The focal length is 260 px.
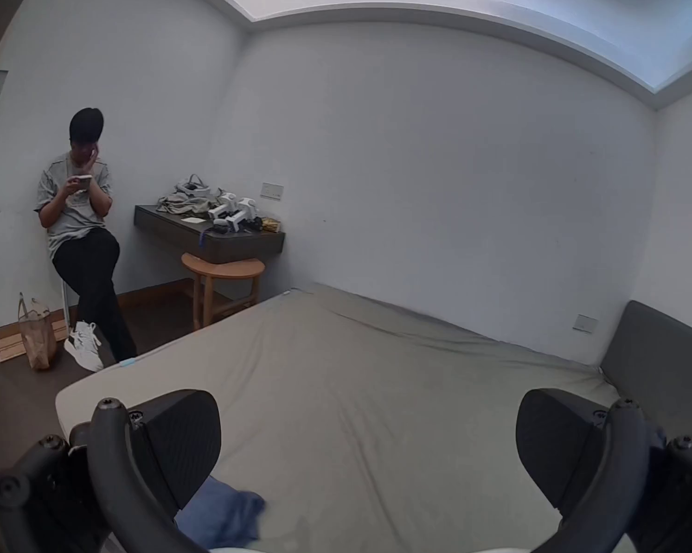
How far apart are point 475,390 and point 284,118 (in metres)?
1.915

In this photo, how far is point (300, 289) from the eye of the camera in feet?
4.867

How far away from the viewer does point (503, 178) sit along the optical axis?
3.887ft

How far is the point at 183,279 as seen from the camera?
198.4 centimetres

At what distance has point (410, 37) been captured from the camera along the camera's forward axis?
3.844ft

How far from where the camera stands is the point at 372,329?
47.90 inches

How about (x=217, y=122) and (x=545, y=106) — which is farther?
(x=217, y=122)

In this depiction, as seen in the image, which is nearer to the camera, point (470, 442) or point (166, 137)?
point (470, 442)

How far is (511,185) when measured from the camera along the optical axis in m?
1.176

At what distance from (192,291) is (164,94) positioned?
1595 millimetres

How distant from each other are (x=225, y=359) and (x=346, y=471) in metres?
0.493

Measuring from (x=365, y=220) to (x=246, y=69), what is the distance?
166.3 centimetres

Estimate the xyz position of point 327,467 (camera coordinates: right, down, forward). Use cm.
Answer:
(-5.0, 42.7, 49.0)

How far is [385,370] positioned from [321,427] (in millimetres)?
381

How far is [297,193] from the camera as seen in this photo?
5.335 ft

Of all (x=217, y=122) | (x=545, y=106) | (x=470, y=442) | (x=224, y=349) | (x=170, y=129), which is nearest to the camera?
(x=470, y=442)

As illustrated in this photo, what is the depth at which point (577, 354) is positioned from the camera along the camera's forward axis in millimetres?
1161

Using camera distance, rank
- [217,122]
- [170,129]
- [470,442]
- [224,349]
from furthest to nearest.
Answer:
[217,122]
[170,129]
[224,349]
[470,442]

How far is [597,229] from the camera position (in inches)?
40.10

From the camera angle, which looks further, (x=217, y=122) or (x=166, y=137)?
(x=217, y=122)

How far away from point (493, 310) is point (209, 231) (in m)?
1.601

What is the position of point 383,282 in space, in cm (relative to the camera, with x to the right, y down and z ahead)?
(22.0, 3.3, 152.7)

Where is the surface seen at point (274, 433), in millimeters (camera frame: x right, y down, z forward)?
(-178, 378, 555)
